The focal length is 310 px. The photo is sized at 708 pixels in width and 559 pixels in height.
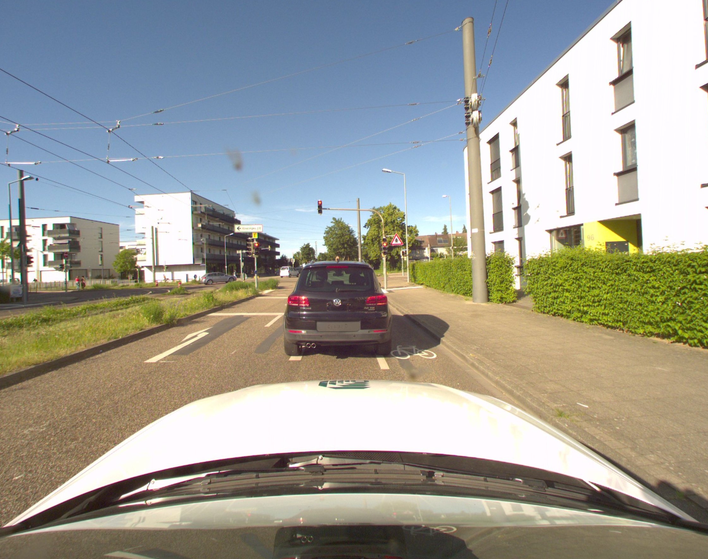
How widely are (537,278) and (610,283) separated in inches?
80.3

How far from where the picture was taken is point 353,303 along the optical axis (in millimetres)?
4840

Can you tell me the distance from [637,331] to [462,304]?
16.1 feet

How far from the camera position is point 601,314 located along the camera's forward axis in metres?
6.66

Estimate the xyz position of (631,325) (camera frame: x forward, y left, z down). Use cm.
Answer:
(604, -513, 83)

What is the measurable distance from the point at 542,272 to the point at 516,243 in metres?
8.36

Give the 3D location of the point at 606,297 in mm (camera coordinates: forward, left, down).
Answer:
(6434, -5023, 334)

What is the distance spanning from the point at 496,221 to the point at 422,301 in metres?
8.45

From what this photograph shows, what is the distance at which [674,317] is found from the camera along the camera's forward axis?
16.7ft

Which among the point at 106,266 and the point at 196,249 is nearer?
the point at 196,249

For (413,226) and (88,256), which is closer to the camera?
(413,226)

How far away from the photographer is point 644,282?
18.5 ft

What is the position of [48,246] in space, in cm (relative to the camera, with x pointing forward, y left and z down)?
(5515, 5808, -610)

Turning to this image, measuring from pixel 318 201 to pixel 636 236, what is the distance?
48.7 ft

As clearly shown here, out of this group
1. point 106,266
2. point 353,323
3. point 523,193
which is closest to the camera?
point 353,323

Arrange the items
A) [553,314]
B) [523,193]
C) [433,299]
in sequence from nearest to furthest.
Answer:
[553,314] → [433,299] → [523,193]

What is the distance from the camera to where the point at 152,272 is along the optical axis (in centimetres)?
5458

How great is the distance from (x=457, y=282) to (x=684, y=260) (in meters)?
9.00

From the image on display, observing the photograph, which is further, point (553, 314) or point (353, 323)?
point (553, 314)

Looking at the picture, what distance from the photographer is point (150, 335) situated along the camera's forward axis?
6.89m

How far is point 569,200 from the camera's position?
12132 millimetres

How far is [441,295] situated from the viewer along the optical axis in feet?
45.1

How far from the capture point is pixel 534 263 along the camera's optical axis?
8359 mm
